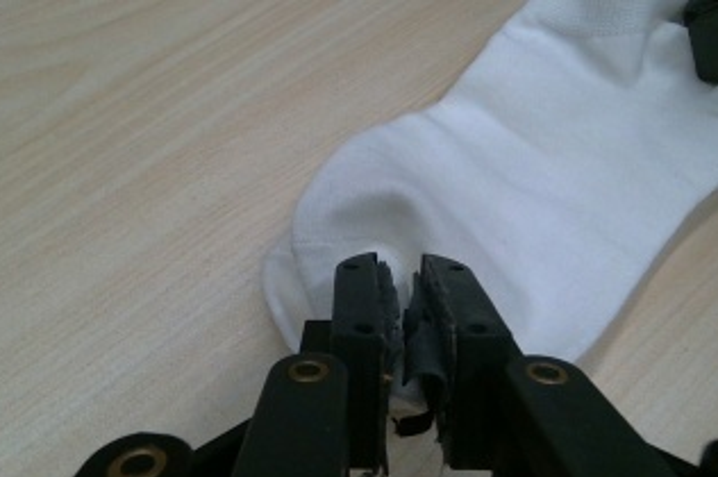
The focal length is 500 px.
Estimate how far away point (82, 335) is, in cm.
12.5
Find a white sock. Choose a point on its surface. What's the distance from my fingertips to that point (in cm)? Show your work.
Where the fingertips would meet: at (399, 305), depth ≈ 11.4 cm
White sock: at (539, 180), depth ≈ 14.8 cm
Ahead = object depth - fingertip depth = 14.8 - 11.4 = 3.4 cm
Right of the fingertips ≈ 4.5 cm
Down from the fingertips ≈ -3.5 cm
Distance = sqrt(ahead^2 + right^2 + down^2) = sqrt(3.4^2 + 4.5^2 + (-3.5)^2) = 6.6 cm
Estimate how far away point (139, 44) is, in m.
0.17
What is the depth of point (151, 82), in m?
0.17
